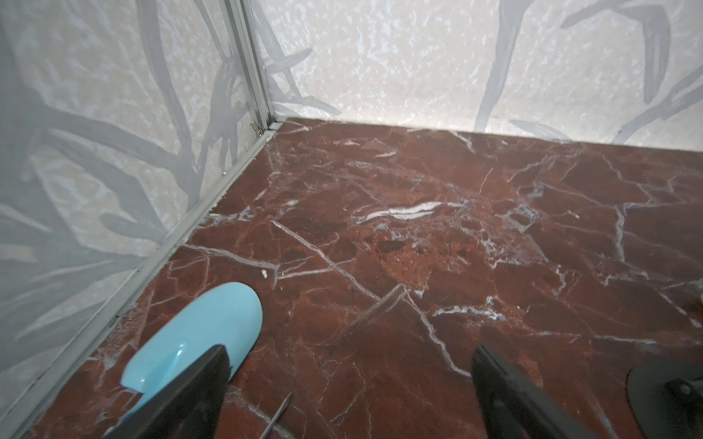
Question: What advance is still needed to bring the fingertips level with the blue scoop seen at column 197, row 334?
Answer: Roughly 5.9 cm.

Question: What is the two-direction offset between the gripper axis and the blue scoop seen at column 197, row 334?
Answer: Left 10.9 cm, then down 6.1 cm.

